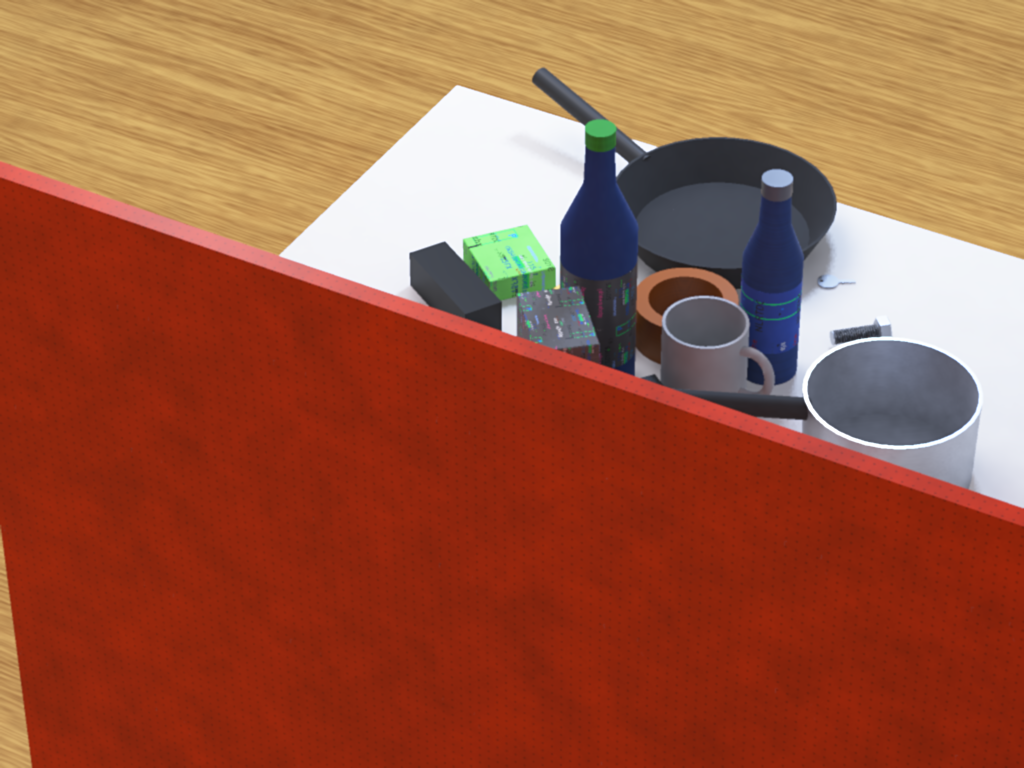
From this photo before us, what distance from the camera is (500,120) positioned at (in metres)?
3.723

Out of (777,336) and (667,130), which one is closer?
(777,336)

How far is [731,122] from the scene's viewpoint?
16.624 feet

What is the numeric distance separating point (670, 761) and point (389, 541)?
0.311 meters

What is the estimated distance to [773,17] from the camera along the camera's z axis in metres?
5.300

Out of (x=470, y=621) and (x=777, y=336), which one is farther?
(x=777, y=336)

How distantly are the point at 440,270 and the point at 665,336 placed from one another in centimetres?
28.2

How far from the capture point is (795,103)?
16.755 feet

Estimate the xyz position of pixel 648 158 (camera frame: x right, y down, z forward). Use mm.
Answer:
(146, -242, 3592)

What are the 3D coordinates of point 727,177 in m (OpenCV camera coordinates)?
(0.233, -0.223, 3.618)

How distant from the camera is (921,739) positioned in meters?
2.742

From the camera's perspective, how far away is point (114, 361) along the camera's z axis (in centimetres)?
299.3

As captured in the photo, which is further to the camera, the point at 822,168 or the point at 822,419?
the point at 822,168

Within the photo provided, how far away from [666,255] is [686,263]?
0.273ft

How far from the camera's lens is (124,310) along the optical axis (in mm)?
2947

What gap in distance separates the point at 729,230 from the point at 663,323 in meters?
0.300

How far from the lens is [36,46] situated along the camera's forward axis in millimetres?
5243
